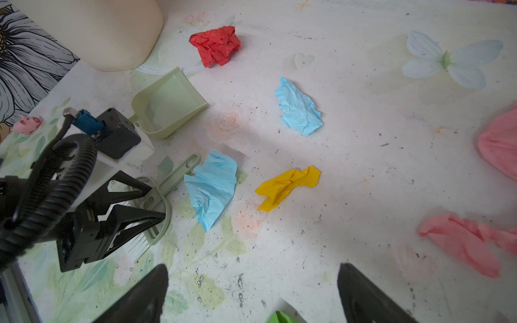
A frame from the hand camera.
Question: Relative to the camera, what is the 3D location of the pale green plastic dustpan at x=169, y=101? Give three values in centimeters along the axes x right, y down, z forward.
Answer: [-16.2, -12.5, 34.9]

Question: The camera defines the axes x right, y down, z forward. What's the position of the red scrap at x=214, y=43 relative to it in centimeters?
Answer: [-6.9, -21.2, 32.0]

